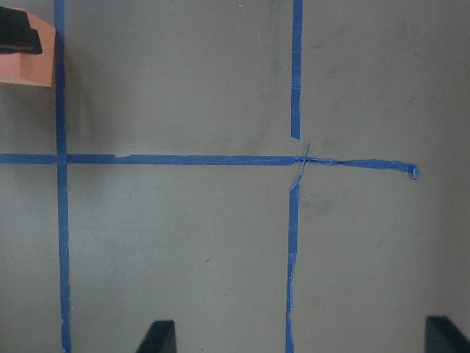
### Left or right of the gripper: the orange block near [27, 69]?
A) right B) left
B)

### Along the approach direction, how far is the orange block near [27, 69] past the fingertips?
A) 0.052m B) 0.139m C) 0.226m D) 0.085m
C)

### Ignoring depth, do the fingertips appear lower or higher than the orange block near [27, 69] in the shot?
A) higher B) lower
B)

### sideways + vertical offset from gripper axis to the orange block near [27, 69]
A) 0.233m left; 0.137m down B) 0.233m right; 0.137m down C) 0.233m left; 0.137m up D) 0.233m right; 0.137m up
C)

